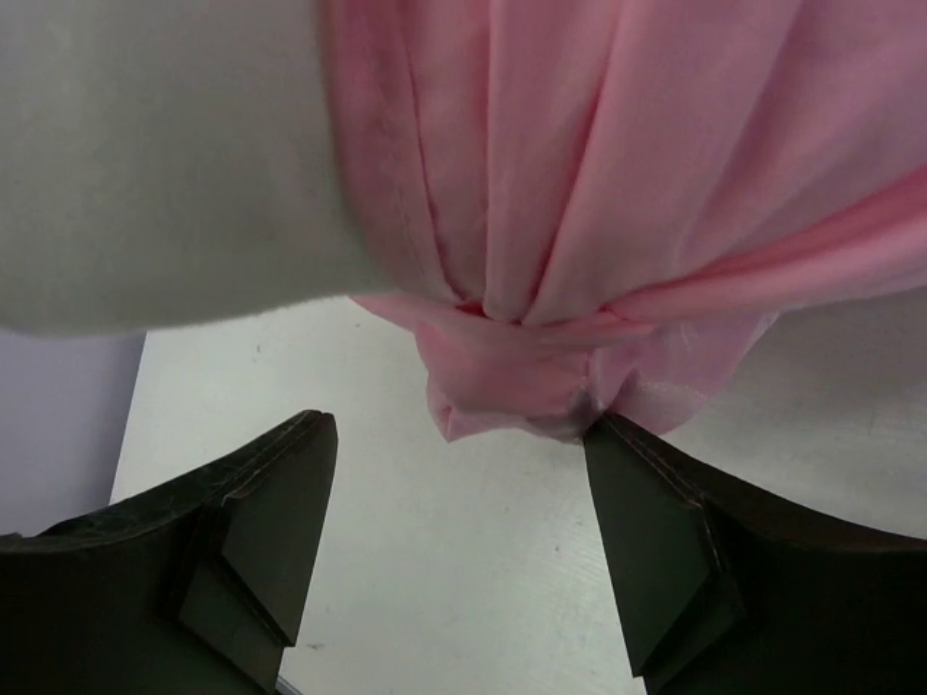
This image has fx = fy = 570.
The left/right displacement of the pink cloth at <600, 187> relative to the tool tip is 2.4 centimetres right.
